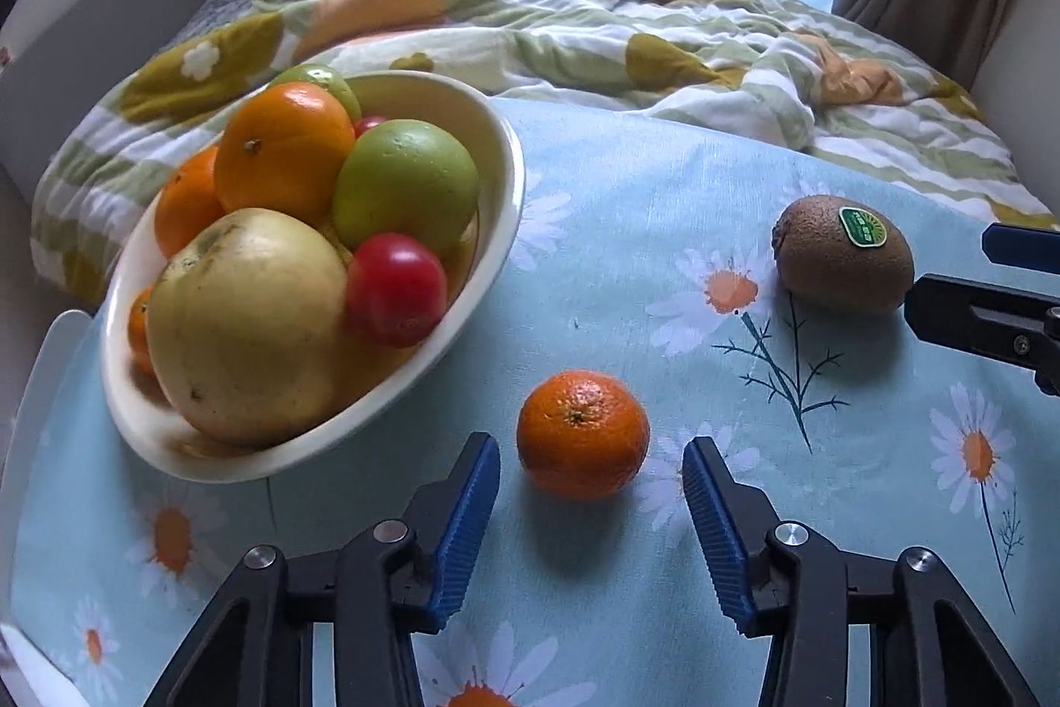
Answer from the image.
If the red tomato at x=395, y=277 were moved to the other side of the brown kiwi, which way would it travel in the picture, right or left? Right
Which side of the mandarin at x=581, y=425, right or left as the camera sees it, would you poke so that it slides closer to the brown kiwi? Left
Someone named the side of the red tomato at x=395, y=277 that the mandarin at x=581, y=425 is on and got it wrong. Which side did they name, left or right? Left
